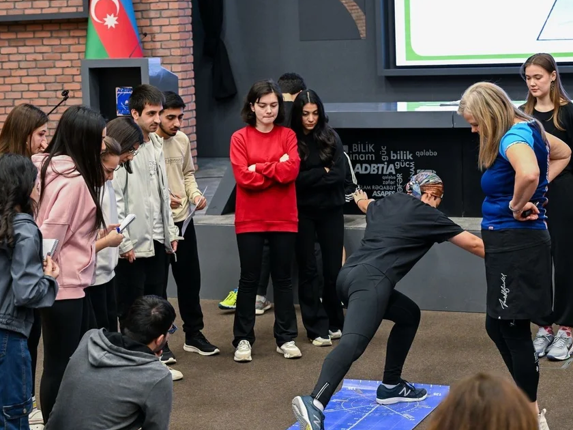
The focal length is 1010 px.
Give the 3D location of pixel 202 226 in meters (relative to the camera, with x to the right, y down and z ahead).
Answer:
(-0.58, 0.08, 6.97)

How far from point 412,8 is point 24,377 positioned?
6.57 metres

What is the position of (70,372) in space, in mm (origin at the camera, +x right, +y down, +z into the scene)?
(-786, 572, 3642)

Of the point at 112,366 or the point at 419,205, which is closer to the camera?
the point at 112,366

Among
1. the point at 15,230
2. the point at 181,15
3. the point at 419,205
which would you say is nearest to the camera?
the point at 15,230

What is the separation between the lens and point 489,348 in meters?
5.73

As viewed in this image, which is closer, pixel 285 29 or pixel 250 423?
pixel 250 423

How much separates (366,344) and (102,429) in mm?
1295

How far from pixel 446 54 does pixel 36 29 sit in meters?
3.72

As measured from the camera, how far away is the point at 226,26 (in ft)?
31.8

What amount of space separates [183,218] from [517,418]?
3855 millimetres

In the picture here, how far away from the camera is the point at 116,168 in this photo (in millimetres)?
4706

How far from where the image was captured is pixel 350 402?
16.1 feet

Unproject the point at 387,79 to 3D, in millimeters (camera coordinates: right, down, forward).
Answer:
(930, -1244, 9285)

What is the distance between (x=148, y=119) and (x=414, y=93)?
4.60 m

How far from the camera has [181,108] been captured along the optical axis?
5402 mm

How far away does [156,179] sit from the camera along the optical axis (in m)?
5.14

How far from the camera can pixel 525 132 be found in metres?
4.05

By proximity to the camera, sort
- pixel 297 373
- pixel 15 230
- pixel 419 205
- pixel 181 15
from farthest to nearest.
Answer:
pixel 181 15, pixel 297 373, pixel 419 205, pixel 15 230

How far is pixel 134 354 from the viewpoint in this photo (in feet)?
11.9

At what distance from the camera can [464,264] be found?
21.2 ft

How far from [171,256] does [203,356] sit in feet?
2.24

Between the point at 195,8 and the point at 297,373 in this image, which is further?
the point at 195,8
